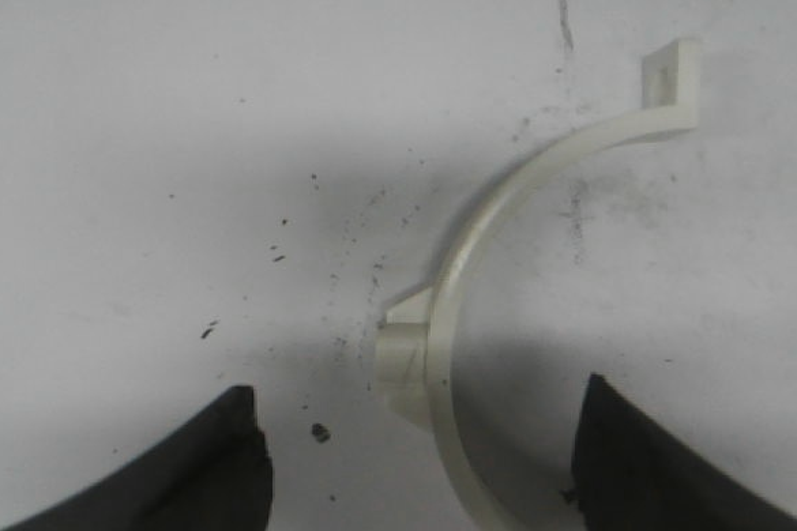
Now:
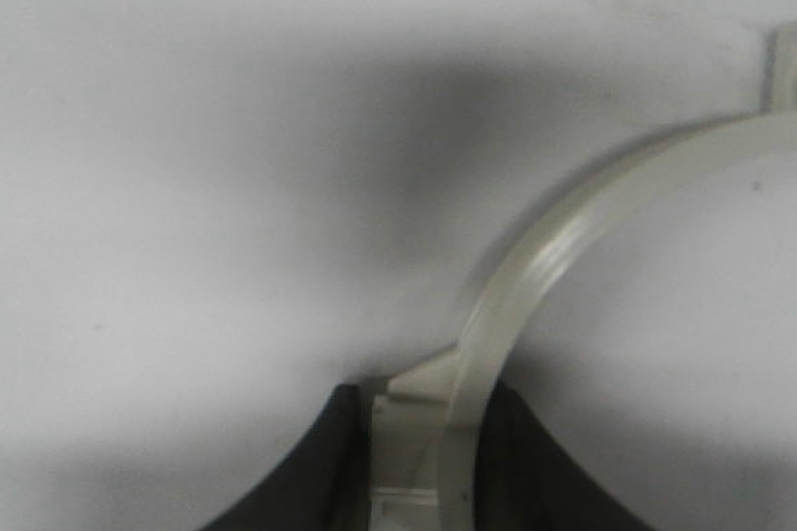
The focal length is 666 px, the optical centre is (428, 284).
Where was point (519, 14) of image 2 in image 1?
out of view
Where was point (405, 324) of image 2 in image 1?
out of view
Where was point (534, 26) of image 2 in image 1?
out of view
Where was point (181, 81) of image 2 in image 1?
out of view
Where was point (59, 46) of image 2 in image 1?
out of view
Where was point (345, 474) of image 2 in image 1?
on the gripper
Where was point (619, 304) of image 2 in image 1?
out of view
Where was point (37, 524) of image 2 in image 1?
out of view
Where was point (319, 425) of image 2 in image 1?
on the gripper
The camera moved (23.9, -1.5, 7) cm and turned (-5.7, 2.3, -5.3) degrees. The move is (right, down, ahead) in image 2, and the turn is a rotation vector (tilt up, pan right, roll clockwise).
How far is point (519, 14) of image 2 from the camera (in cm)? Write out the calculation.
Match in image 1: out of view, so can't triangulate
Estimated depth ≈ 11.6 cm
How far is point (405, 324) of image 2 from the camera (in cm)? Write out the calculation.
Match in image 1: out of view, so can't triangulate
Estimated depth ≈ 12.3 cm
